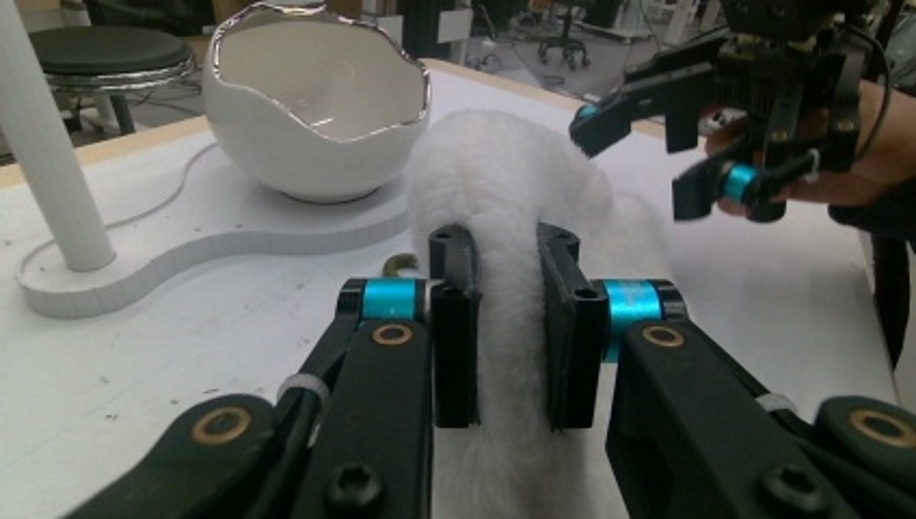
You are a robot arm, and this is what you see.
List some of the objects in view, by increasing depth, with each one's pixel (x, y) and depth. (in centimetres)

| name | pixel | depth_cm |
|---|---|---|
| white stand | [31, 122] | 19.2 |
| white stand | [180, 208] | 28.5 |
| white ceramic bowl | [312, 104] | 33.6 |
| black round stool | [115, 61] | 86.9 |
| office chair | [569, 46] | 371.2 |

